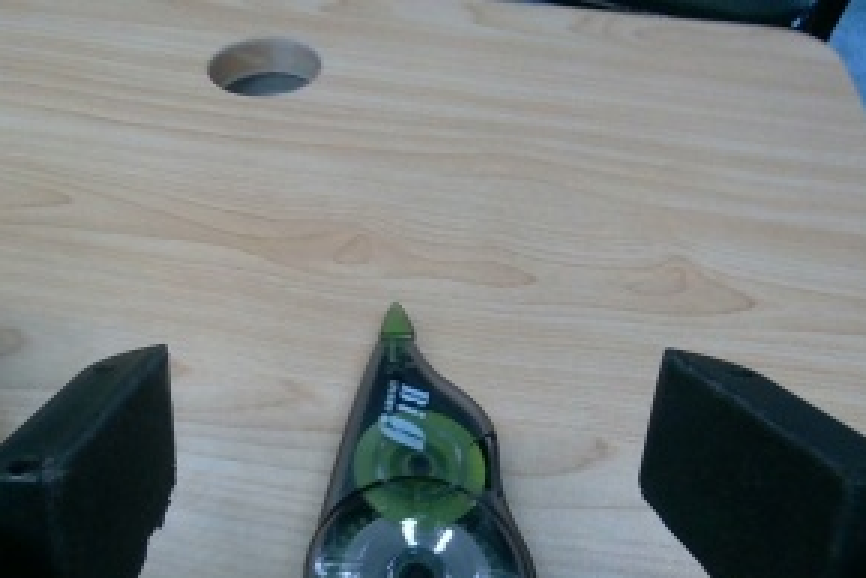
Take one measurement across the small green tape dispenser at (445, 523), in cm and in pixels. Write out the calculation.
Physical size: about 4.5 cm
Edge pixels: (331, 488), (525, 548)
Size in the image = sqrt((525 - 331)^2 + (548 - 488)^2) = 203 px
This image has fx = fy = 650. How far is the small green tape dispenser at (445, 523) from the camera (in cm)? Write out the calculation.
Distance from the camera = focal length * physical size / size in the image = 650 * 4.5 / 203 = 14.4 cm
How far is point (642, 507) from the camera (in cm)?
16.0
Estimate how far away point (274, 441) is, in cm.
17.2
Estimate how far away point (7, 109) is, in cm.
26.8
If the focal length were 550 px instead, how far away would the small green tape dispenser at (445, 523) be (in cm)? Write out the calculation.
Distance from the camera = focal length * physical size / size in the image = 550 * 4.5 / 203 = 12.2 cm
